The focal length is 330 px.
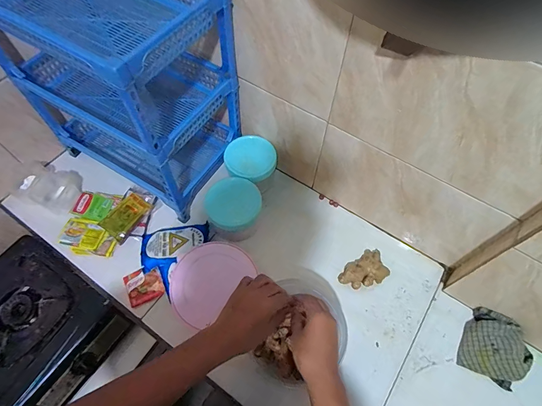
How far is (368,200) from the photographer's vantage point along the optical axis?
780 mm

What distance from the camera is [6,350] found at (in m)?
0.748

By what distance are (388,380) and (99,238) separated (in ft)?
2.299

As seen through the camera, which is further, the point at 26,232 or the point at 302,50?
the point at 26,232

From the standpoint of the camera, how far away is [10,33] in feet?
2.188

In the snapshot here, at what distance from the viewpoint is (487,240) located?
0.647m

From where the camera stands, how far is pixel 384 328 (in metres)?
0.718

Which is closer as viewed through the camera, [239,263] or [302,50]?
[302,50]

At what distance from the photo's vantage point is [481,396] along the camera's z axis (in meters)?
0.656

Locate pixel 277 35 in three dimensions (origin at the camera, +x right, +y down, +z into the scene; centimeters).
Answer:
(1.1, -30.1, 59.8)

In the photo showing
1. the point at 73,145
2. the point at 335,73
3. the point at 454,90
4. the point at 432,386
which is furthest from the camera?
the point at 73,145

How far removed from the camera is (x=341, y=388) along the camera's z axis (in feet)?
1.610

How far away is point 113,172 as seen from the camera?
0.991 meters

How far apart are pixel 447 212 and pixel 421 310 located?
23.4cm

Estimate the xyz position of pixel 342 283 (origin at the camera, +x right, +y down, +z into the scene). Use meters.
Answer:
(0.161, 0.181, 0.750)

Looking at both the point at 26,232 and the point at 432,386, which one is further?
the point at 26,232

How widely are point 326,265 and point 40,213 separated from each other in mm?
704

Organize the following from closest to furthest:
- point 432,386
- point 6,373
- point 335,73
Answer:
point 335,73 → point 432,386 → point 6,373

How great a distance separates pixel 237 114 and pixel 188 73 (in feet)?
0.468

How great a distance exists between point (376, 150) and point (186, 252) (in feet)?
1.504

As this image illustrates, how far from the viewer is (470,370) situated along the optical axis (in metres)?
0.674

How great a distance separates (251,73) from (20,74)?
0.489 m

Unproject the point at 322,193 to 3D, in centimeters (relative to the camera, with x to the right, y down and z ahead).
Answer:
(13.7, -2.5, 88.5)
